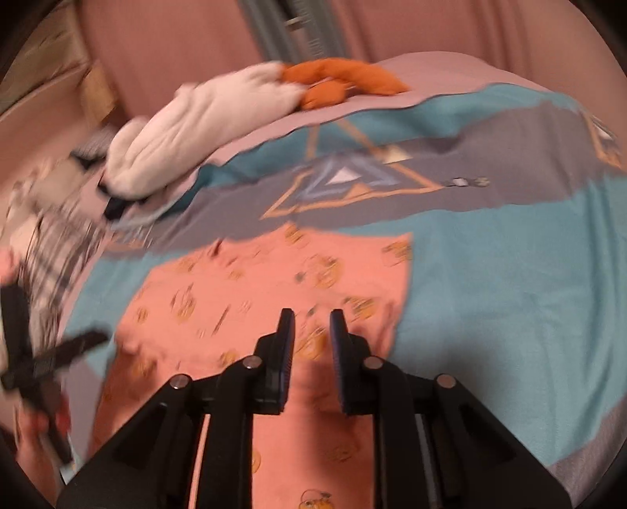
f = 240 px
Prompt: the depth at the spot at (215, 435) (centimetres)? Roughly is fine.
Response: The spot at (215, 435) sits about 5 cm away.

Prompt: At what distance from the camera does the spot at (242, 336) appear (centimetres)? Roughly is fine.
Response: About 20 cm from the camera.

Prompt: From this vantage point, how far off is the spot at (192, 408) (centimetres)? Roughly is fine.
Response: 6 cm or so.

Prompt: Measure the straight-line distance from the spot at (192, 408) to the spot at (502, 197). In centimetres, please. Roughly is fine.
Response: It's about 30 cm.

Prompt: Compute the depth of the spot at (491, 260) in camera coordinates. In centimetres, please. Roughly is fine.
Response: Somewhere near 16 cm.

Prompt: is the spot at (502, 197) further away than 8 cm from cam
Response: Yes.

